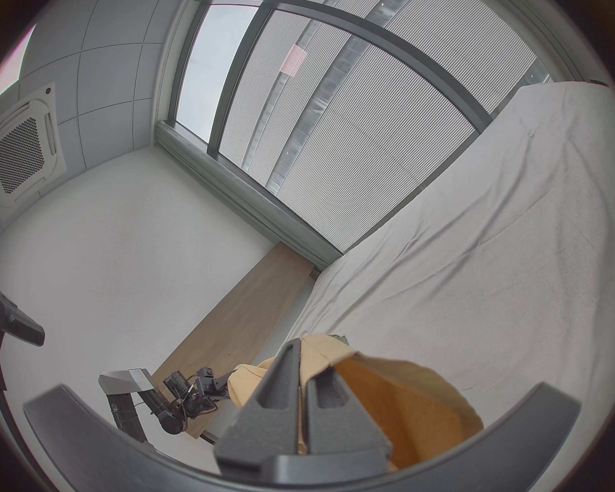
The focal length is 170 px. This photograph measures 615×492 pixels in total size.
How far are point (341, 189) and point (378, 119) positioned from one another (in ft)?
1.743

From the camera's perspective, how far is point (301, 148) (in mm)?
1169

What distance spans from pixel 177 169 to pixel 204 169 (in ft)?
1.569

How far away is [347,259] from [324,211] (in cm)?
43.8

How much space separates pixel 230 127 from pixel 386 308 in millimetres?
1754

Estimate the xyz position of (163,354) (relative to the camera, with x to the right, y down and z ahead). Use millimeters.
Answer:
(-806, 609, 692)

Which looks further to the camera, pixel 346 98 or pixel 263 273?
pixel 263 273

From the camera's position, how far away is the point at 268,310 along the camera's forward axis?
3.702 ft

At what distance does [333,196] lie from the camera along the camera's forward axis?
1263 mm

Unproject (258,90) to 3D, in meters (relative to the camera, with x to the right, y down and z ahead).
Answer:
(-0.357, -1.185, 1.026)

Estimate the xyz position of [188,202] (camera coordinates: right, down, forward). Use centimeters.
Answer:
(-108.0, -39.7, 135.6)

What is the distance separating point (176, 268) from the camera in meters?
1.015

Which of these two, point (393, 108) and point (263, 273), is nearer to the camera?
point (393, 108)

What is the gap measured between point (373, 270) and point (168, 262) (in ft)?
4.220

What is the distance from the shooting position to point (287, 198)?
56.90 inches

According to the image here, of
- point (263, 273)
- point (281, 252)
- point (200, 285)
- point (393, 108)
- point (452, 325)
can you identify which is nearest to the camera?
point (452, 325)

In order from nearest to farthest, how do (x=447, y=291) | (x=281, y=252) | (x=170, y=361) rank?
(x=447, y=291)
(x=170, y=361)
(x=281, y=252)

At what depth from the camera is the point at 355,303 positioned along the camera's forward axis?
667 millimetres

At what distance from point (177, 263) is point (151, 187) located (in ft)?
2.916

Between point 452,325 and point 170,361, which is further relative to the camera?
point 170,361

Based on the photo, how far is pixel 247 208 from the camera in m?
1.441

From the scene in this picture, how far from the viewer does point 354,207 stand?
123.2 cm

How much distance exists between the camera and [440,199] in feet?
2.046
